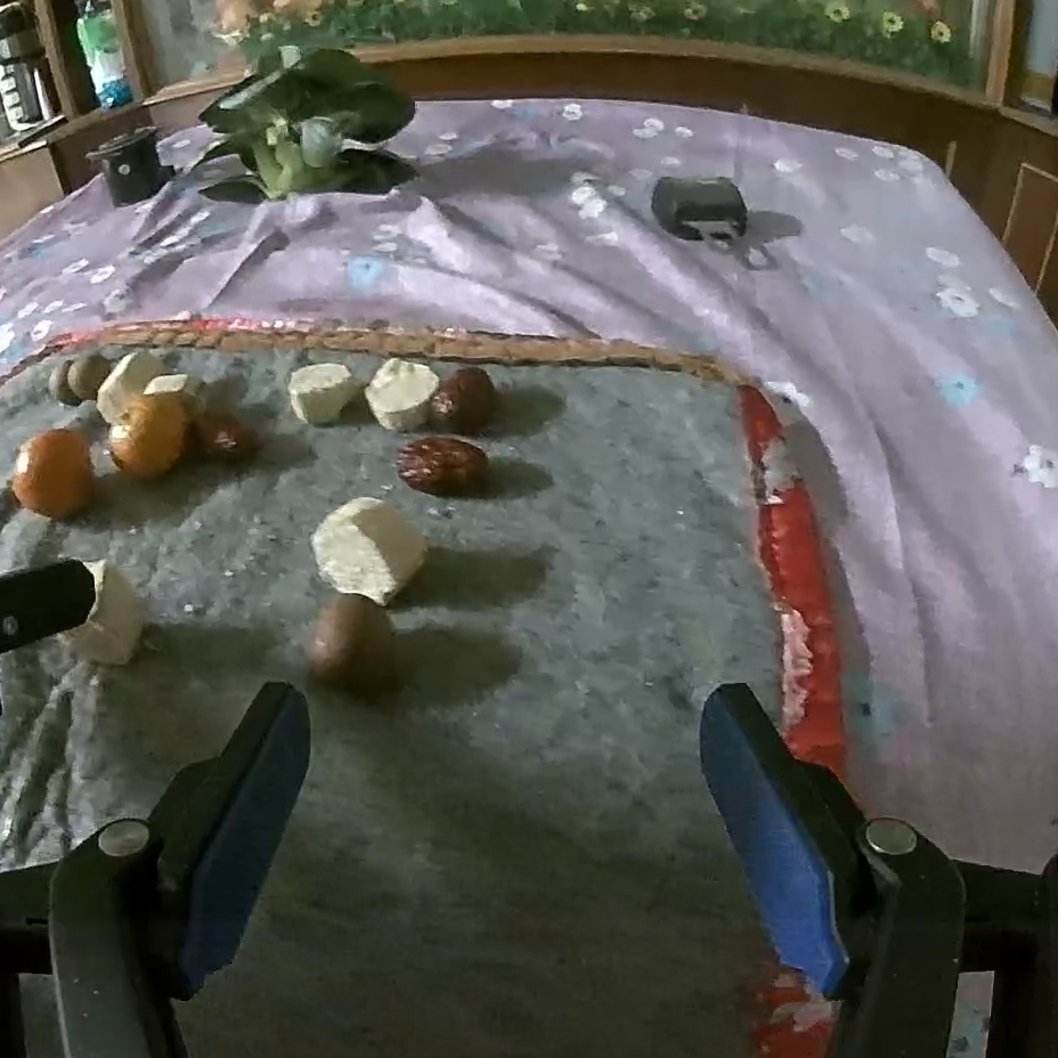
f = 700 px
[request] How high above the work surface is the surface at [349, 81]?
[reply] Relative to the work surface, the height of the surface at [349, 81] is 85 millimetres.
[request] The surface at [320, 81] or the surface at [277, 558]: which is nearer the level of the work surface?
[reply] The one that's lower is the surface at [277, 558].
